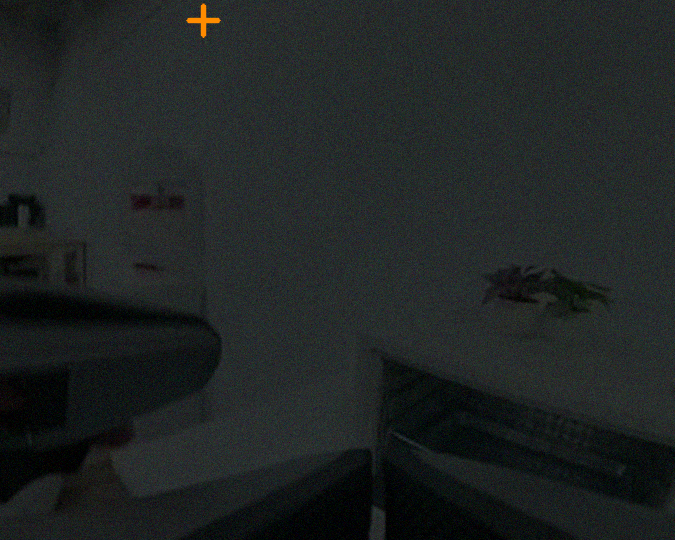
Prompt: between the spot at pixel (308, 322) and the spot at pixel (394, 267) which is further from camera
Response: spot at pixel (308, 322)

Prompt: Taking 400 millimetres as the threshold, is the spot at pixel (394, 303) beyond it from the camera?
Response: Yes

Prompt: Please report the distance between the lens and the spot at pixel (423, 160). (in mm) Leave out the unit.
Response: 849

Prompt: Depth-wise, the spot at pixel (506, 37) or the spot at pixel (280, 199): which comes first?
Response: spot at pixel (506, 37)

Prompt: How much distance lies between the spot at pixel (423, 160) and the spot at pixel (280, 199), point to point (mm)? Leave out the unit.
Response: 498

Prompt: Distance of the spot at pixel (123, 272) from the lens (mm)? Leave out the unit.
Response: 1394

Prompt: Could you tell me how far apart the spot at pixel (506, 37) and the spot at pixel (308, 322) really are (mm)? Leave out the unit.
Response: 875

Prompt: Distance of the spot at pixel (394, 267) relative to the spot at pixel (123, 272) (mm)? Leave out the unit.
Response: 1049

